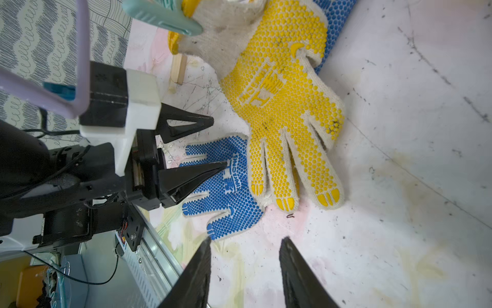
left/right + up/down from the gripper's centerline to the yellow-dotted glove at (282, 106)
(A) 4 cm to the right and 5 cm up
(B) 4 cm to the left and 5 cm up
(C) 4 cm to the left and 5 cm down
(D) 4 cm to the right and 5 cm down
(A) 4 cm to the right and 5 cm up
how far do the fingers have to go forward to get to the yellow-dotted glove at (282, 106)
(A) 24 cm
(B) 49 cm
(C) 12 cm
(C) 12 cm
